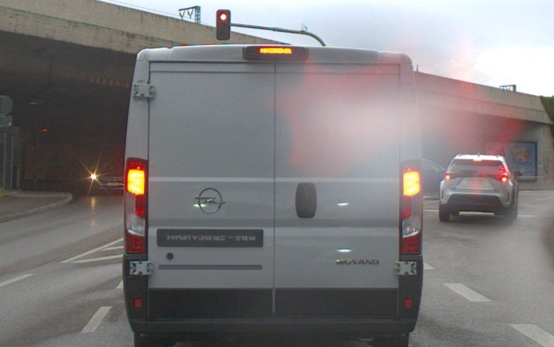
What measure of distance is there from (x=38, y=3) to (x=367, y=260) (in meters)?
32.2

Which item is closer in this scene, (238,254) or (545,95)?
(238,254)

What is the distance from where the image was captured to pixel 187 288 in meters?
6.66

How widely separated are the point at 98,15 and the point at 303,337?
3369 cm

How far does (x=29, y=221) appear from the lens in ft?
81.4

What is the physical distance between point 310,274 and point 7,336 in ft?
11.1

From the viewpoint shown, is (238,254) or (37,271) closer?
(238,254)

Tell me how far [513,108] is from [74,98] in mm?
31252

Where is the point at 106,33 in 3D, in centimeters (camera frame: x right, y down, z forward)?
(-663, -519, 3927)

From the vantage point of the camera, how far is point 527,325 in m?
9.37

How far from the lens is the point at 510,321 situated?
965cm

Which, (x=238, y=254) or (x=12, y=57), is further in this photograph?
(x=12, y=57)

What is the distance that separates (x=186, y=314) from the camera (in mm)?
6577

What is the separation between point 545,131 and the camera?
72005 millimetres

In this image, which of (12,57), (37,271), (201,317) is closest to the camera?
(201,317)

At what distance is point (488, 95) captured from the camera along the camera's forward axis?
2532 inches

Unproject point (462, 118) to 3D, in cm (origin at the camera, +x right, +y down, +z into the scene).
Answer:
(1243, -352, 6695)

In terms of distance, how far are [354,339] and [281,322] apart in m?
0.51

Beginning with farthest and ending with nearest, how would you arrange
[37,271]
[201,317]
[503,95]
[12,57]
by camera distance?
[503,95]
[12,57]
[37,271]
[201,317]

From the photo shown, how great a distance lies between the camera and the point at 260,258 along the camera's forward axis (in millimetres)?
6651

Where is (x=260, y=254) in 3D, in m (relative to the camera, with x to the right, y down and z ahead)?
(-0.11, 0.51, 6.69)

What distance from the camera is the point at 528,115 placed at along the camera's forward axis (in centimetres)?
6913

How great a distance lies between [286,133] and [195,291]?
116 cm
